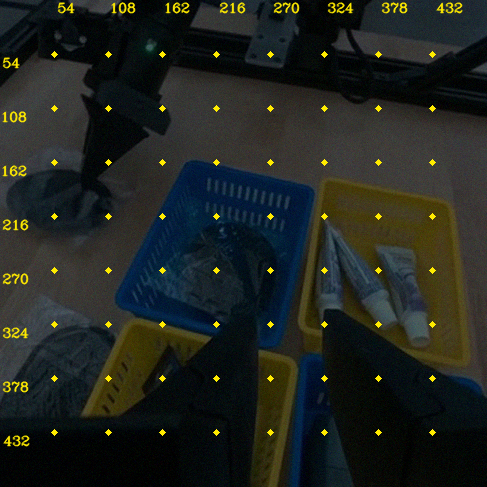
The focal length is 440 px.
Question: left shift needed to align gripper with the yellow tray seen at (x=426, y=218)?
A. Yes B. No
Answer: B.

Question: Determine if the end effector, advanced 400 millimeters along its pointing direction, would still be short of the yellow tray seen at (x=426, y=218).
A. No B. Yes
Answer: A.

